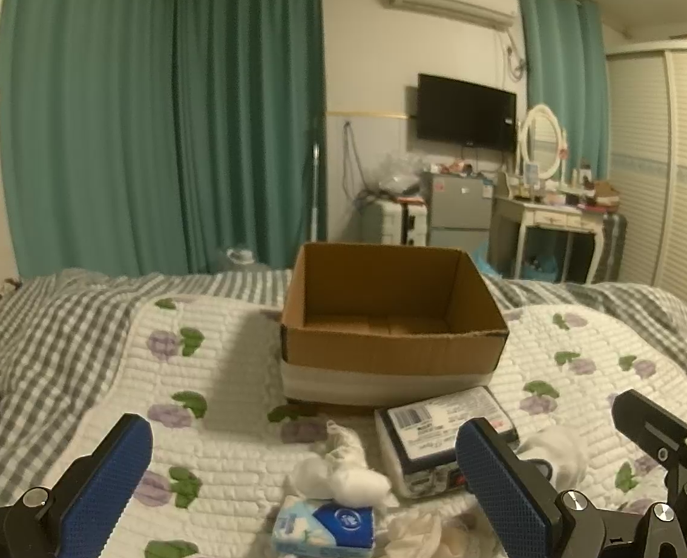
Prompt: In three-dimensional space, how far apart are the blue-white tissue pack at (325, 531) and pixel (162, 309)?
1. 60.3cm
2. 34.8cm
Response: 2.

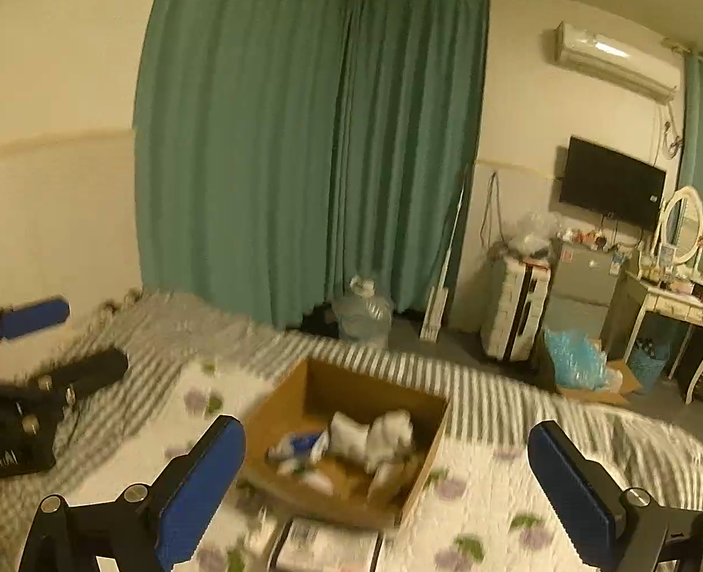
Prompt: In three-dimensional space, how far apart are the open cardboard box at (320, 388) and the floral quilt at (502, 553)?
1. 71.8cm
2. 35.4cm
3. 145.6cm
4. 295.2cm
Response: 2.

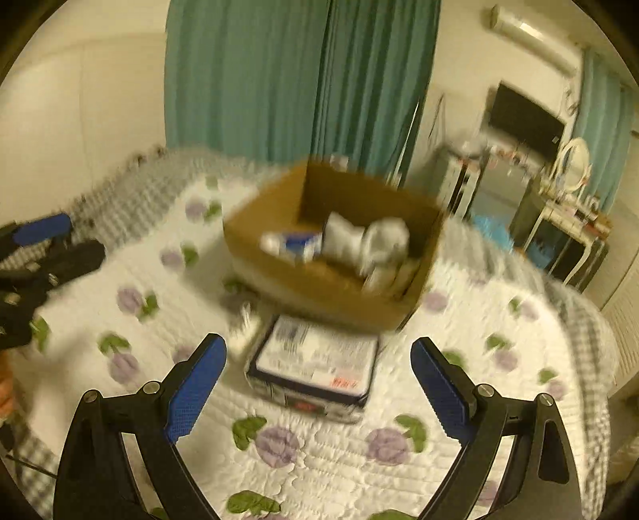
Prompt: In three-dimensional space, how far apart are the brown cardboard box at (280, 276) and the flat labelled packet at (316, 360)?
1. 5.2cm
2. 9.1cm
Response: 2.

